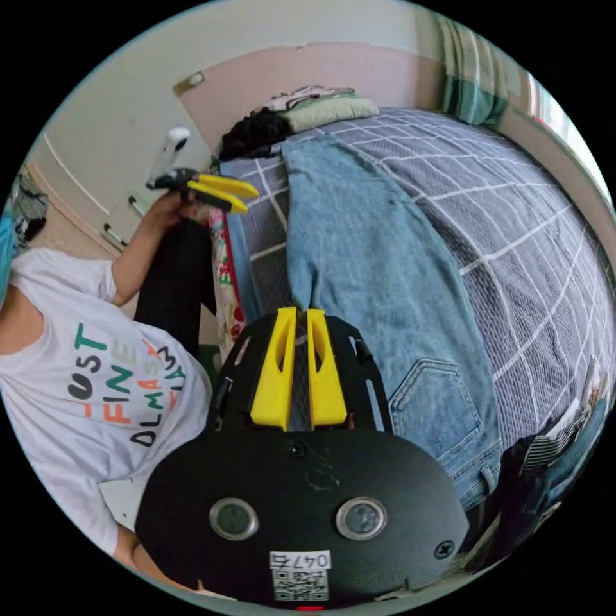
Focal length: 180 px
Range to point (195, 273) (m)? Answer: Roughly 0.379 m.
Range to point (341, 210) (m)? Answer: Roughly 0.283 m.
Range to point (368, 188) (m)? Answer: Roughly 0.304 m.
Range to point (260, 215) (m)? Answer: Roughly 0.334 m.
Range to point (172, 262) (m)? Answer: Roughly 0.339 m.
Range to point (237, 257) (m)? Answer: Roughly 0.303 m.
